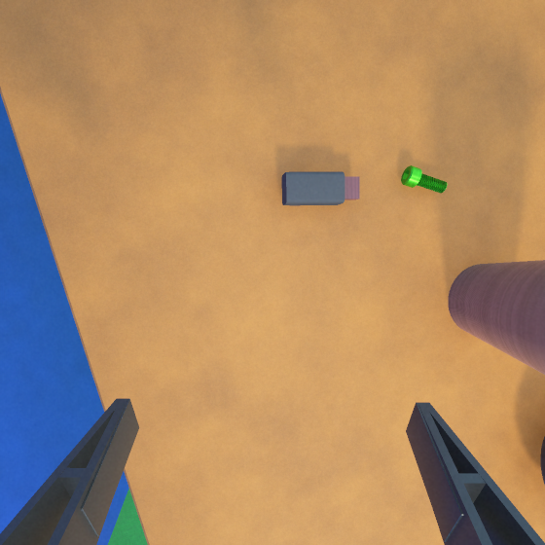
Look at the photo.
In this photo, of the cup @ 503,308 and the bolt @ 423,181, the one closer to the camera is the cup.
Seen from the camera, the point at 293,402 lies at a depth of 0.228 metres.
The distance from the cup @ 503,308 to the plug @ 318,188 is 0.121 metres.
